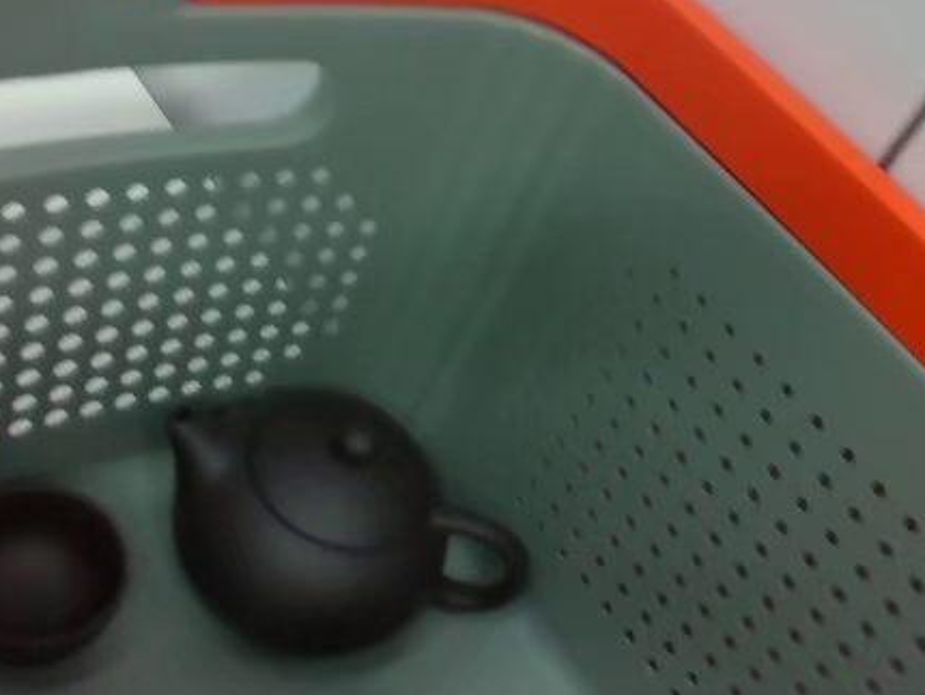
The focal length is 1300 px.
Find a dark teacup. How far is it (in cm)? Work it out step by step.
Pixel: (33, 566)
Edge pixels: (32, 491), (32, 665)
Span in pixels = 665 - 491 = 174 px
Real span: about 4.8 cm
Depth = focal length * real span / span in pixels = 1300 * 4.8 / 174 = 35.9 cm
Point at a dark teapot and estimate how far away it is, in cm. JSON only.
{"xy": [308, 526], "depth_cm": 35.0}
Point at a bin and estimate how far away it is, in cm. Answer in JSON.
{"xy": [704, 452], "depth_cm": 34.0}
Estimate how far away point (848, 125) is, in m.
0.311
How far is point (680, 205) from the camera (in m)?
0.331
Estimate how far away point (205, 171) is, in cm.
32.6
